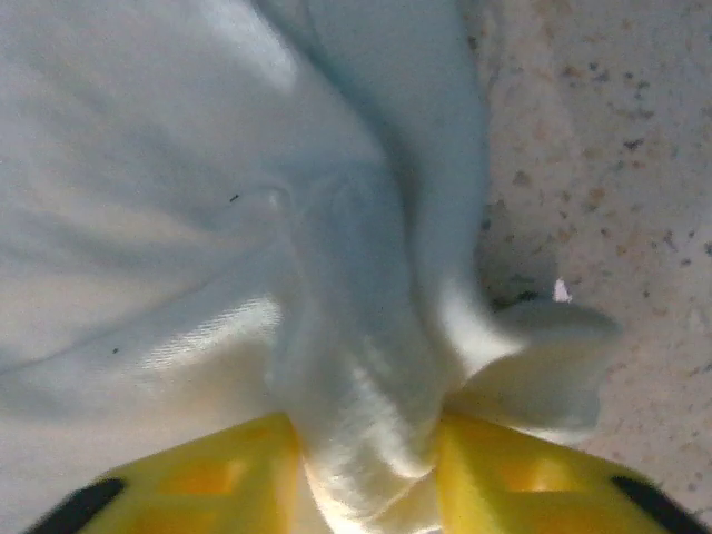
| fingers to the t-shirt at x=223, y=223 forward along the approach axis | 0.5 inches |
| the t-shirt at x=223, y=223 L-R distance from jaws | 1.1 inches left |
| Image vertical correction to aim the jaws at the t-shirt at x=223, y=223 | Up |
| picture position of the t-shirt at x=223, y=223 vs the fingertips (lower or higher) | Higher |
